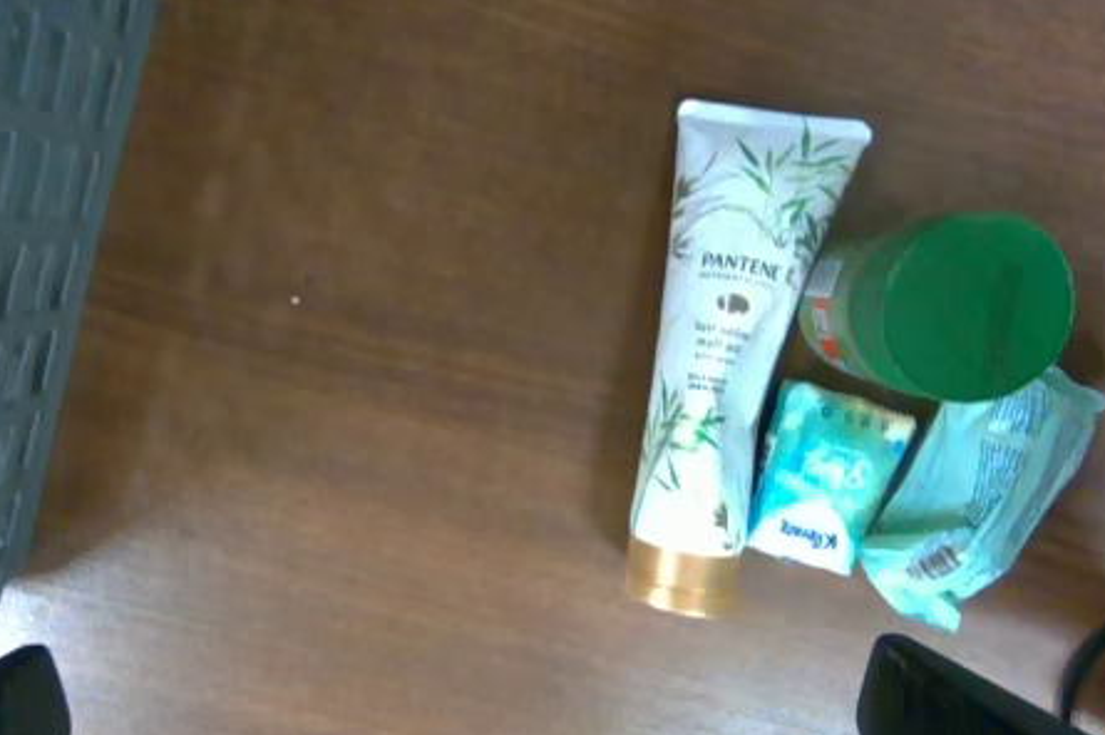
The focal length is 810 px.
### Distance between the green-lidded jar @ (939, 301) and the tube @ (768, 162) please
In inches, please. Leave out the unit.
3.6

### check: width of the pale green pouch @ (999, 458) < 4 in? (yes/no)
Yes.

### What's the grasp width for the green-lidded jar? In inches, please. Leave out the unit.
2.4

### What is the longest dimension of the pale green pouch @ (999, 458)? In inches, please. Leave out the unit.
4.8

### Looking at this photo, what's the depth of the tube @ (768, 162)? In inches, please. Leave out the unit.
12.8

